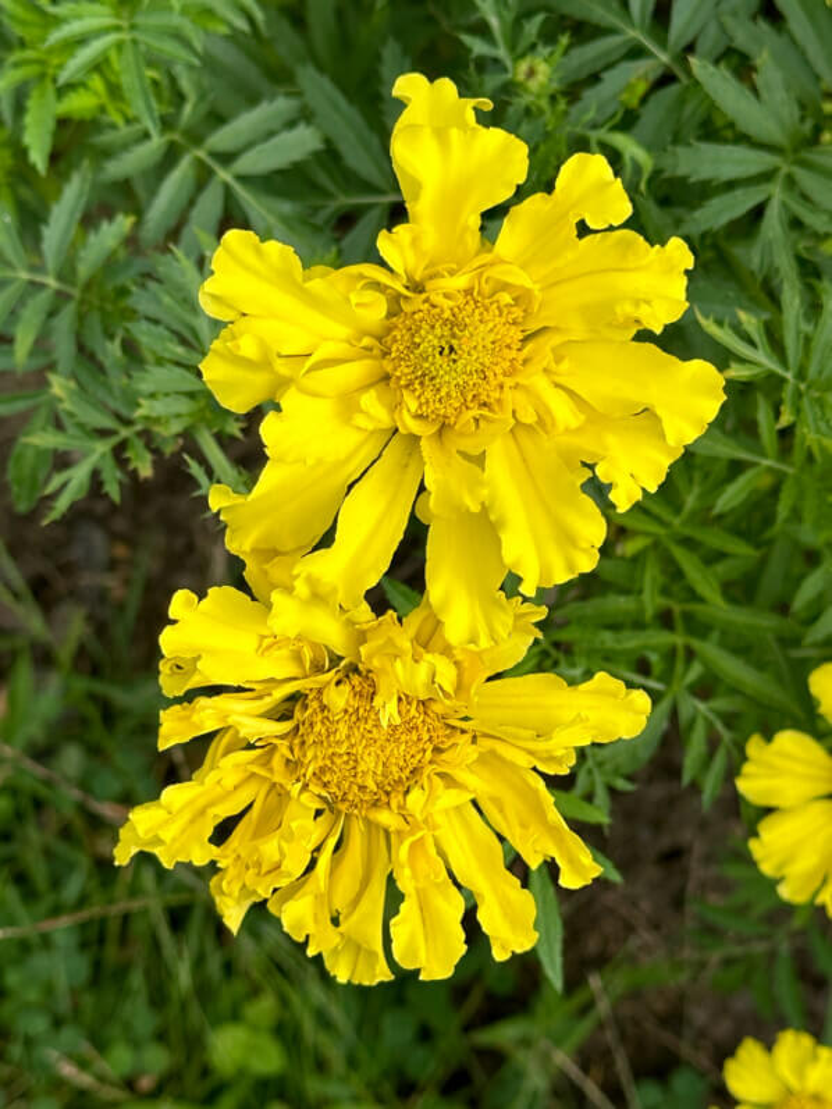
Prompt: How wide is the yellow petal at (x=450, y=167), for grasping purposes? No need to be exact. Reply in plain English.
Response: Edge to edge, the yellow petal at (x=450, y=167) spans 14mm.

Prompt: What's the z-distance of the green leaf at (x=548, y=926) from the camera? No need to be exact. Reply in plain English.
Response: Seen from the camera, the green leaf at (x=548, y=926) lies at a depth of 227mm.

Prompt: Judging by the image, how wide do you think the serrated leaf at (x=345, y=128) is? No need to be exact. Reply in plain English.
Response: For the serrated leaf at (x=345, y=128), the width is 6mm.

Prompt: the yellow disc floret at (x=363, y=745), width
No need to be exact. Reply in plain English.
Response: Edge to edge, the yellow disc floret at (x=363, y=745) spans 19mm.

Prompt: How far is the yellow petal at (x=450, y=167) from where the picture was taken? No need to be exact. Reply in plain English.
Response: The distance between the lens and the yellow petal at (x=450, y=167) is 195mm.

